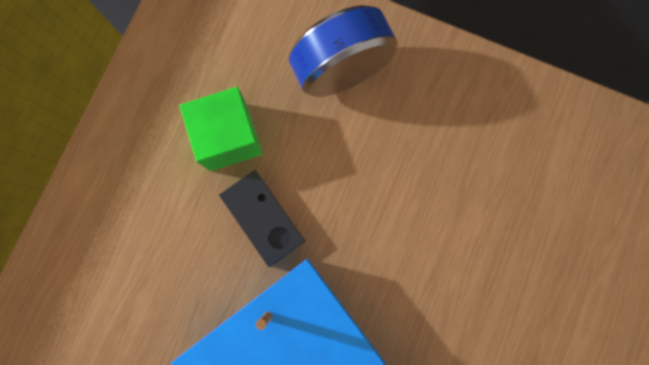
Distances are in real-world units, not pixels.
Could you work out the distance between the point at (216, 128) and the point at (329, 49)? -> 10.7cm
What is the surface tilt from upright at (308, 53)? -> 45°
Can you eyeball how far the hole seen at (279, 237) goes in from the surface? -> 0.6cm
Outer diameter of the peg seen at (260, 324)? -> 0.7cm
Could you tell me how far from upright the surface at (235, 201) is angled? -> 90°
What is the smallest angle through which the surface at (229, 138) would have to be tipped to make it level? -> 0°
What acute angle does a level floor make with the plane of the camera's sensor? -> 8°
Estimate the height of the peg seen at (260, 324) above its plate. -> 4.3cm
